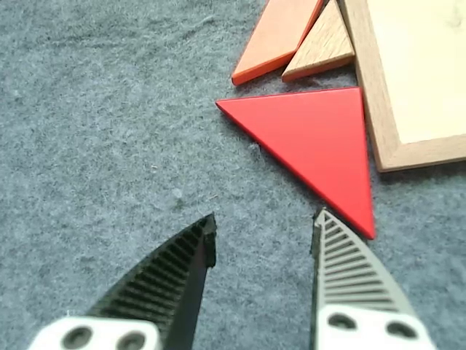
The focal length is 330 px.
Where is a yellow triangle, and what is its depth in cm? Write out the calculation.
Location: (325, 49)
Endpoints: (306, 38), (346, 64)
Apparent span = √((346 − 306)² + (64 − 38)²) = 48 px
Actual span ≈ 2.2 cm
Depth = focal length × actual span ÷ apparent span = 330 × 2.2 ÷ 48 = 15.1 cm
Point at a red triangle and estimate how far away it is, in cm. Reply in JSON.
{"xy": [313, 130], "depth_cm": 14.8}
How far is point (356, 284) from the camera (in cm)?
8.9
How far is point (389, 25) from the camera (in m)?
0.155
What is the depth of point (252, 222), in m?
0.155
